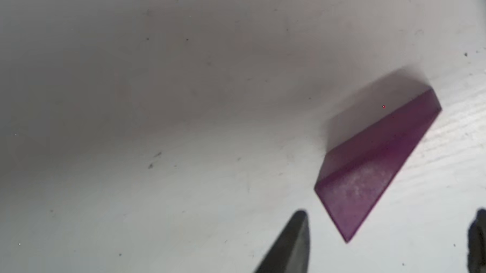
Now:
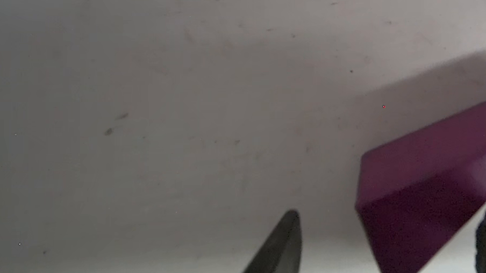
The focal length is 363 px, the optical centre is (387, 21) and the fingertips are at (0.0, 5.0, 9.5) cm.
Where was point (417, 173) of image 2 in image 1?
[353, 160]
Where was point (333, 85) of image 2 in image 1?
[298, 110]
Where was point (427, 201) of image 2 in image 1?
[363, 176]
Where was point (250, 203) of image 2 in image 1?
[254, 200]
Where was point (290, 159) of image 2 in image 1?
[277, 165]
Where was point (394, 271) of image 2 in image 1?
[346, 225]
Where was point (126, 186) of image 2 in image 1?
[168, 201]
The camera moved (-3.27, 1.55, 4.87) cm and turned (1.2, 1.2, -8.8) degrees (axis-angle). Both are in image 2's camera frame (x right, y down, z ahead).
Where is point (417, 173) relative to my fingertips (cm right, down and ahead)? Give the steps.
Same point in image 1: (353, 160)
Lens distortion: small
Without the rotation = (353, 160) rotated by (-1.2, -1.2, 8.8) degrees = (323, 162)
Disparity in x = 323 − 417 = -94 px
Pixels from centre = 323 − 387 = -64 px
Depth = (focal length × move right − pixels from centre × move ahead) ÷ disparity = (363 × (-3.27) − (-64) × 4.87) ÷ (-94) = (-1187.01 − (-311.68)) ÷ (-94) = -875.33 ÷ (-94) = 9.3 cm
Right of the camera ≈ 0.8 cm
Down from the camera ≈ 3.7 cm
Offset = (right, down, depth) − fingertips = (0.8, 3.7, 9.3) − (0.0, 5.0, 9.5) = (0.8, -1.3, -0.2) cm
If I closed now, would that point be between the fingertips? maybe
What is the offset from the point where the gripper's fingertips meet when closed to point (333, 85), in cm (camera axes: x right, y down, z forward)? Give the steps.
Same point in image 1: (298, 110)
Lens distortion: small
Without the rotation = (298, 110) rotated by (-1.2, -1.2, 8.8) degrees = (276, 103)
Disparity in x = 276 − 333 = -57 px
Pixels from centre = 276 − 387 = -111 px
Depth = (focal length × move right − pixels from centre × move ahead) ÷ disparity = (363 × (-3.27) − (-111) × 4.87) ÷ (-57) = (-1187.01 − (-540.57)) ÷ (-57) = -646.44 ÷ (-57) = 11.3 cm
Right of the camera = (x − centre x) × depth ÷ focal length = (333 − 387) × 11.3 ÷ 363 = -1.7 cm
Down from the camera = (y − centre y) × depth ÷ focal length = (85 − 21) × 11.3 ÷ 363 = 2.0 cm
Offset = (right, down, depth) − fingertips = (-1.7, 2.0, 11.3) − (0.0, 5.0, 9.5) = (-1.7, -3.0, 1.8) cm
If I closed now, would that point be between the fingertips? no
